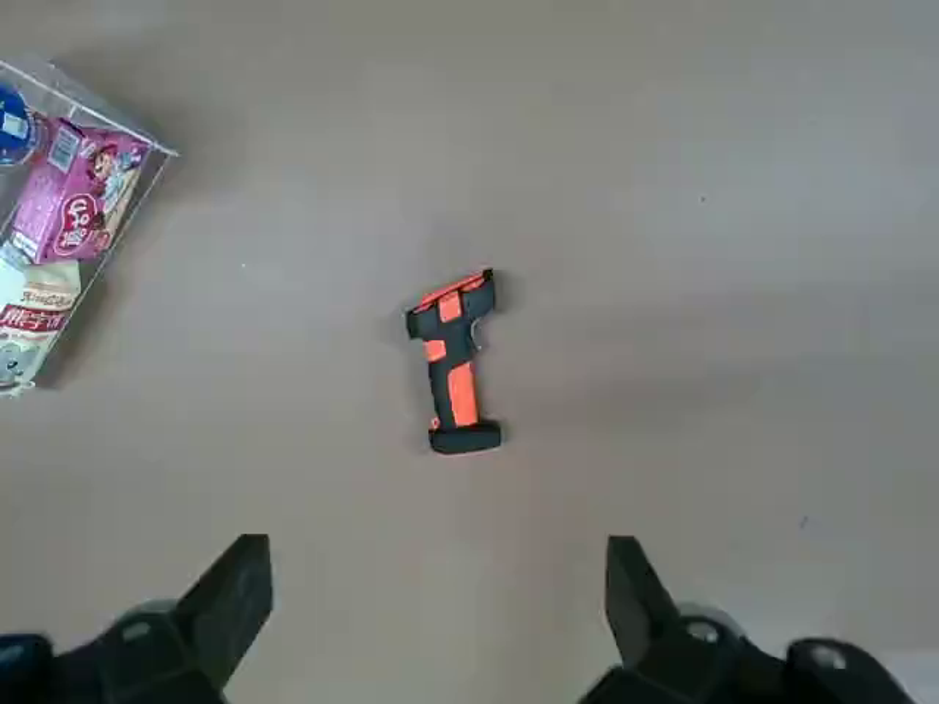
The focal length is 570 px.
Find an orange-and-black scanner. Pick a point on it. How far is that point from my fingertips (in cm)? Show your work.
Where the fingertips would meet: pixel (441, 544), depth: about 15.6 cm
Orange-and-black scanner: pixel (445, 316), depth: about 59.5 cm
Ahead = object depth - fingertip depth = 59.5 - 15.6 = 43.9 cm
Right of the fingertips: about -2.0 cm
Down from the fingertips: about -9.7 cm
Straight-line distance = sqrt(ahead^2 + right^2 + down^2) = sqrt(43.9^2 + (-2.0)^2 + (-9.7)^2) = 45.0 cm
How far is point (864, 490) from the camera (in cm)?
65.6
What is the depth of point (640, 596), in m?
0.108
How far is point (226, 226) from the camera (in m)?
0.624
